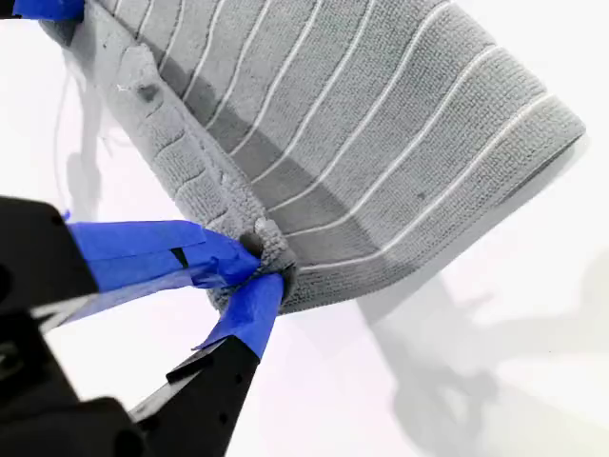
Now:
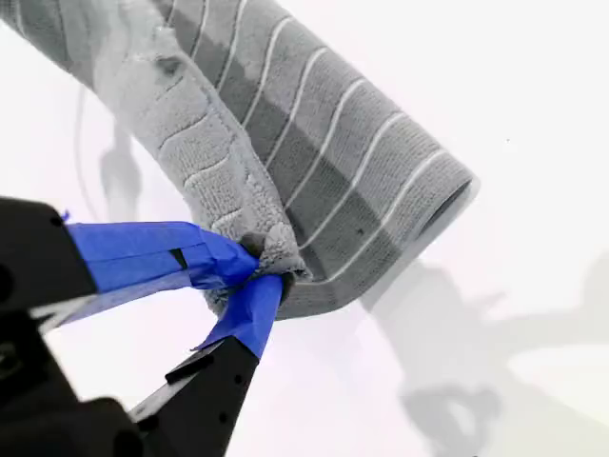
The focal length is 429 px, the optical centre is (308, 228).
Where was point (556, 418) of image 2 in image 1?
out of view
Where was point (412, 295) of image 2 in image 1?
[474, 274]
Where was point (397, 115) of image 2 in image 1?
[491, 48]
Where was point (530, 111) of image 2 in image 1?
out of view
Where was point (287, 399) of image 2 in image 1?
[314, 381]
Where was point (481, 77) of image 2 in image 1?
[587, 17]
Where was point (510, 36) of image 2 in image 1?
out of view
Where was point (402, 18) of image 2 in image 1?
out of view
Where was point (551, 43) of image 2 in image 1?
out of view
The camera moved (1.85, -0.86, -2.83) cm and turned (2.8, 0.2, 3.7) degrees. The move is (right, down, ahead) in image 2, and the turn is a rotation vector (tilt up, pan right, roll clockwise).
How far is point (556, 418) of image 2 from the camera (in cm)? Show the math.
Match in image 1: out of view, so can't triangulate
Depth ≈ 18.1 cm
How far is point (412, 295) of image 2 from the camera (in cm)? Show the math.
Match in image 1: (474, 274)
Lens distortion: small
Without the rotation = (474, 274) rotated by (-2.8, -0.2, -3.7) degrees = (477, 284)
Shift in x = 477 − 412 = 65 px
Pixels from centre = 477 − 308 = 169 px
Depth = (focal length × move right − pixels from centre × move ahead) / shift = (429 × 1.85 − 169 × (-2.83)) / 65 = (793.65 − (-478.27)) / 65 = 1271.92 / 65 = 19.6 cm
